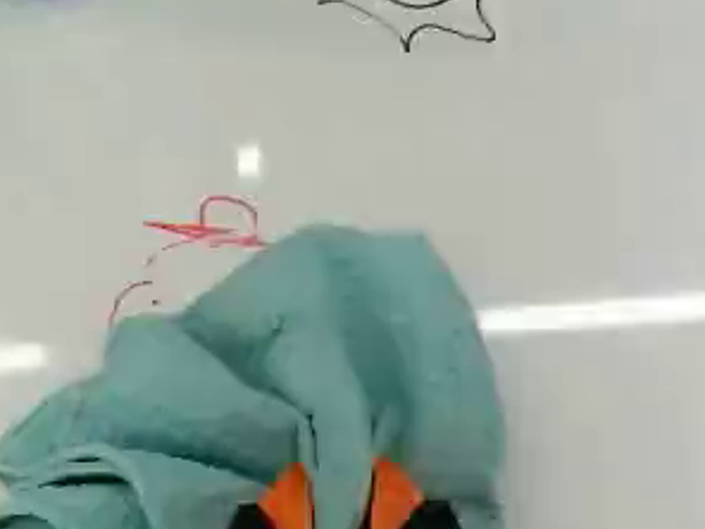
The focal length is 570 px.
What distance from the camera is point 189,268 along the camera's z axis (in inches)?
9.92

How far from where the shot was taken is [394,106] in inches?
11.88

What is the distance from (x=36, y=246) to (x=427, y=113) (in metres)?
0.193

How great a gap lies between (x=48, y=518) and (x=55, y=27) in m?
0.266

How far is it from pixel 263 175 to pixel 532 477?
0.179m

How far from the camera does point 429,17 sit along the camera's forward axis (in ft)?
1.094

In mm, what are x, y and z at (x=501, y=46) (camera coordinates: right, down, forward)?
(76, -108, 324)

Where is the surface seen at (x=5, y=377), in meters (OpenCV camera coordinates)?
(-0.142, 0.045, 0.223)

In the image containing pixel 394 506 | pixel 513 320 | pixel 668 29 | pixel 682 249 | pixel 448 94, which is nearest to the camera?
pixel 394 506

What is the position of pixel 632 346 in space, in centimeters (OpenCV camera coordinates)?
(11.6, 3.4, 23.7)

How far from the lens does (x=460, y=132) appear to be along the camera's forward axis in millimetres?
294

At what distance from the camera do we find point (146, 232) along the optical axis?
0.261 metres

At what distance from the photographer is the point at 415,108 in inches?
11.86

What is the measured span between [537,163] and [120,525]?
0.237 m

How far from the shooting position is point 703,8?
1.117 feet

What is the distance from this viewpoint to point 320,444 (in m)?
0.142

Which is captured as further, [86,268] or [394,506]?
[86,268]

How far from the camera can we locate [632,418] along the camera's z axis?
0.725 ft

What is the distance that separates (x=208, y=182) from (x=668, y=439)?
8.89 inches

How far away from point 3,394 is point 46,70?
0.173 m

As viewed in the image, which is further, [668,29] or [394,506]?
[668,29]

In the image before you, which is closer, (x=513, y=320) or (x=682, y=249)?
(x=513, y=320)

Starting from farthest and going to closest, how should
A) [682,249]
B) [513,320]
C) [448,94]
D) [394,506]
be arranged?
1. [448,94]
2. [682,249]
3. [513,320]
4. [394,506]
